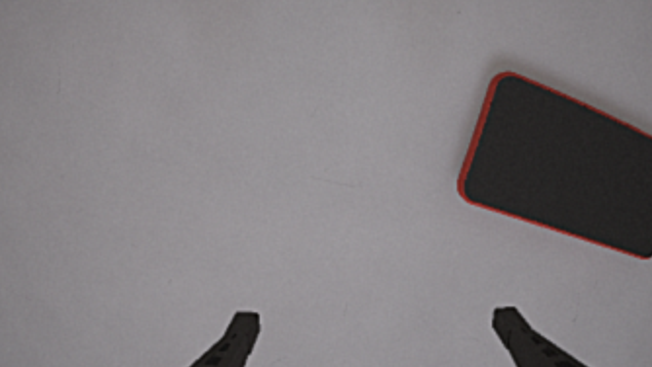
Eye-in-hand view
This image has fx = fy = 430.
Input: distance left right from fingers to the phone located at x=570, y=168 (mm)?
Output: Right 107 millimetres.
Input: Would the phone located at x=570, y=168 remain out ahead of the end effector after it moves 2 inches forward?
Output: Yep.
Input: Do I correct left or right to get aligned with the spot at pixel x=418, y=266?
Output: Right.
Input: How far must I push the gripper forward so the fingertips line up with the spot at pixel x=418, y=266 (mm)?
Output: 84 millimetres.
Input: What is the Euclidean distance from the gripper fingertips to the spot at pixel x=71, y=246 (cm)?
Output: 20.0 centimetres.
